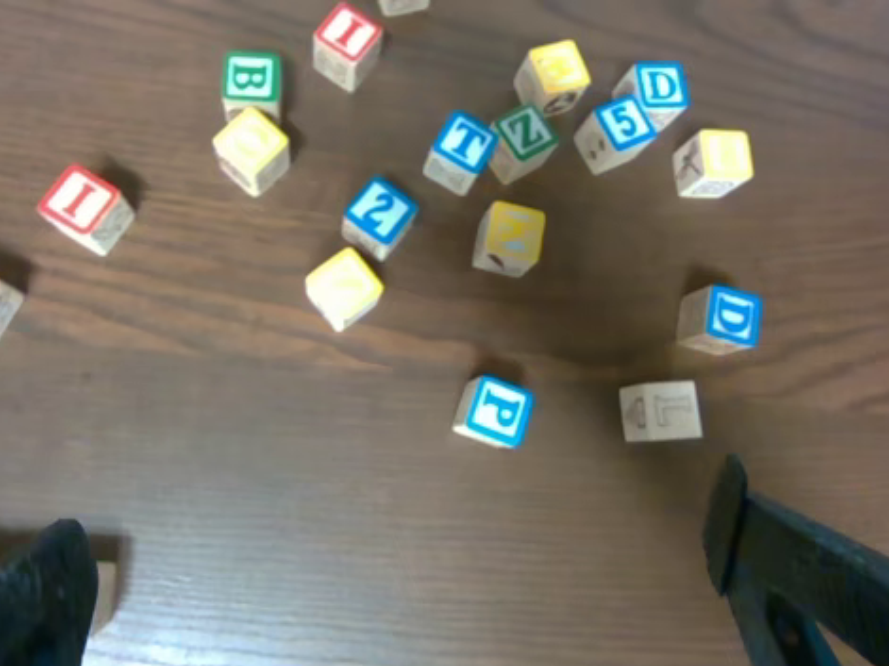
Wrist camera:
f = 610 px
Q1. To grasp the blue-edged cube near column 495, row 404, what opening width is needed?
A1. 3.6 centimetres.

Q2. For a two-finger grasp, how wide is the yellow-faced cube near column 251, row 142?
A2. 3.8 centimetres.

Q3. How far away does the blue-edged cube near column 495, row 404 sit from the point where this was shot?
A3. 31.7 centimetres.

